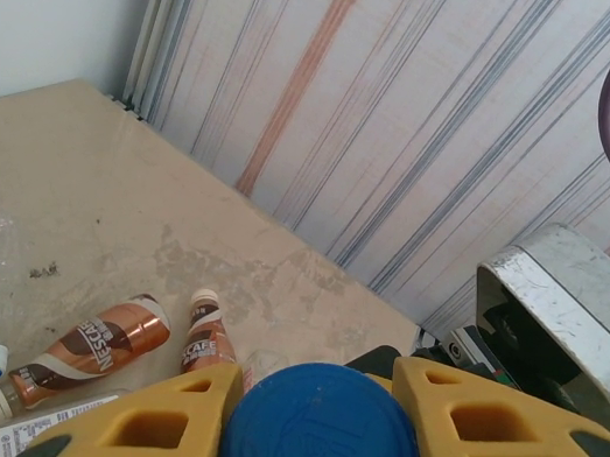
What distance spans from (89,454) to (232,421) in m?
0.022

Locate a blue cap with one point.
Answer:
[318, 431]

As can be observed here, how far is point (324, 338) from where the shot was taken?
0.628m

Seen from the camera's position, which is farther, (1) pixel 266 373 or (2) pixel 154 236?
(2) pixel 154 236

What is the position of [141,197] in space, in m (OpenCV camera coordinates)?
(-0.231, -0.044, 0.647)

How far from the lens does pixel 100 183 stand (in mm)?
631

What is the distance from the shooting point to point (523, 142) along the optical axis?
61.4 centimetres

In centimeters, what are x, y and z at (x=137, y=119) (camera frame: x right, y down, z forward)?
(-28.3, -18.4, 76.4)

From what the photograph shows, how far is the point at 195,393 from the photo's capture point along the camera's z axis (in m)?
0.078

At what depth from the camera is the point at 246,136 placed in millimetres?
781

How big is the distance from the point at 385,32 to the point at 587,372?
0.607 meters

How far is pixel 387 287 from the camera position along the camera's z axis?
0.804m

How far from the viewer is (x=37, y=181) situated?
0.583 meters

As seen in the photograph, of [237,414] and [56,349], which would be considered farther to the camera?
[56,349]

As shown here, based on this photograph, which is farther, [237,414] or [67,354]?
[67,354]

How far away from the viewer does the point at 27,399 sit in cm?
38.7

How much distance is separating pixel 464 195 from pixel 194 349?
446mm

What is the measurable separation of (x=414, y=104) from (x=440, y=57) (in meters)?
0.072
